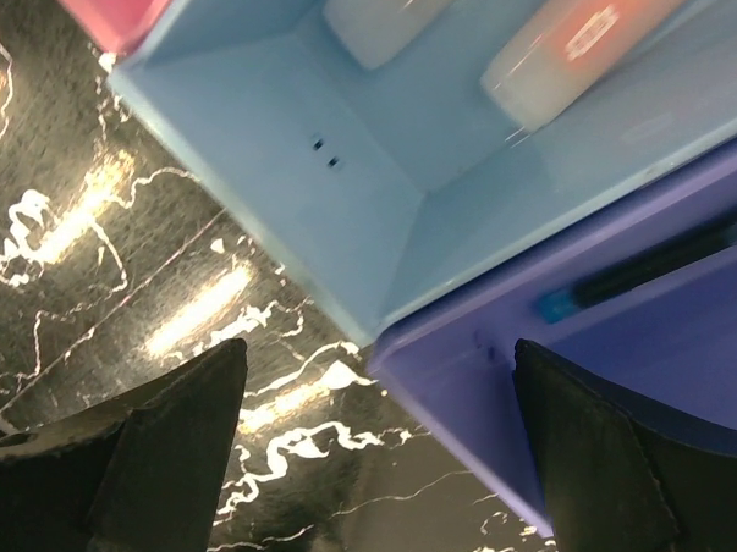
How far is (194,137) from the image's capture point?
92 millimetres

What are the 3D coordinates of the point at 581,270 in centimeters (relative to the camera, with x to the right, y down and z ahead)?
(7.1, -0.2, 15.8)

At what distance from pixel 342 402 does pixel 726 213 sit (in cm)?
17.2

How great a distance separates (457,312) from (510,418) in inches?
2.10

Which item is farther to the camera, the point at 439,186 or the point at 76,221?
the point at 76,221

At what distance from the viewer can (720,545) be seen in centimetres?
5.8

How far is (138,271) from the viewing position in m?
0.224

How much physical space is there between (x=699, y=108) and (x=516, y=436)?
0.089 metres

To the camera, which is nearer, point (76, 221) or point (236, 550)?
point (76, 221)

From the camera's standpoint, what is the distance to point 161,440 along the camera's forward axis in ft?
0.306

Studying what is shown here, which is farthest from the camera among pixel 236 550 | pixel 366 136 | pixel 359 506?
pixel 236 550

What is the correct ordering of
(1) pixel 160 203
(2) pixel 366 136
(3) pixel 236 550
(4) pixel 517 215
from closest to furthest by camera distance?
(4) pixel 517 215 < (2) pixel 366 136 < (1) pixel 160 203 < (3) pixel 236 550

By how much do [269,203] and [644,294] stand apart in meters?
0.129

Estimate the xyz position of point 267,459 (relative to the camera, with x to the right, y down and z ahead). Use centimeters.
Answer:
(-5.9, 10.6, 27.5)

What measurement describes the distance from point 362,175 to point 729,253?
0.115 m

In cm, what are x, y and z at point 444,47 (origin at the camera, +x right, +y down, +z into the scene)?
(2.2, -6.5, 13.6)

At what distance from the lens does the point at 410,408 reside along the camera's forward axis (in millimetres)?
105

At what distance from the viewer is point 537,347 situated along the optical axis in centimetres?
13.0

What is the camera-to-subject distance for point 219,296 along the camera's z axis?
218mm

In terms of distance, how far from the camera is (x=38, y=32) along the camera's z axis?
0.175 metres

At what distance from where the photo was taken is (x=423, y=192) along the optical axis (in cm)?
15.8

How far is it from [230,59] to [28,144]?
142 millimetres

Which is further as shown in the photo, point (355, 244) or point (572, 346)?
point (572, 346)
